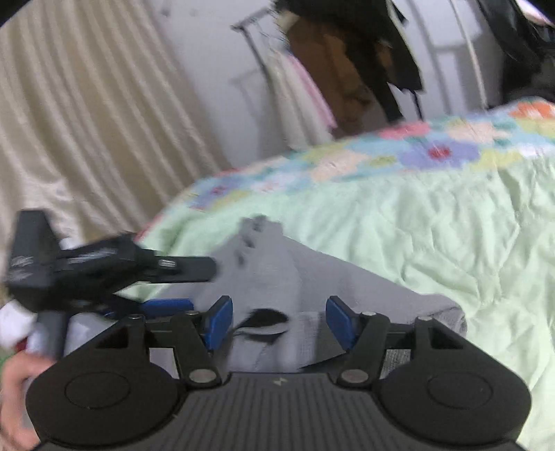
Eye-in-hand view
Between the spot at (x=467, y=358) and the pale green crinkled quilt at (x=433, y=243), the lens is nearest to the spot at (x=467, y=358).
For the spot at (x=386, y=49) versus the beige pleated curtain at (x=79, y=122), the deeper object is the beige pleated curtain at (x=79, y=122).
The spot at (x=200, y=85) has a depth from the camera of 52 inches.
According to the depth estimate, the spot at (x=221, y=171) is 60 inches from the camera.
